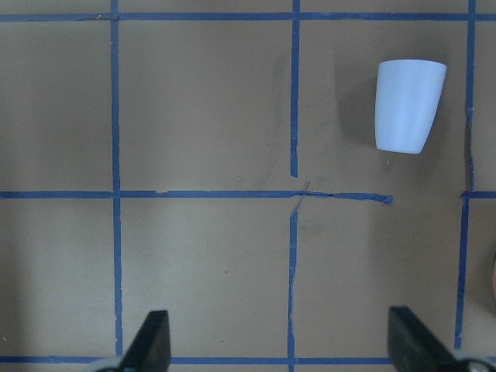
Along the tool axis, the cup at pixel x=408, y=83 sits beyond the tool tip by 0.29 m.
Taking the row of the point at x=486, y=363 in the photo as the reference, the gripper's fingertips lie above it.
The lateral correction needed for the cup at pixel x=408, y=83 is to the right.
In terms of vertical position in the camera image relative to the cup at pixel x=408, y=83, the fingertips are further down.
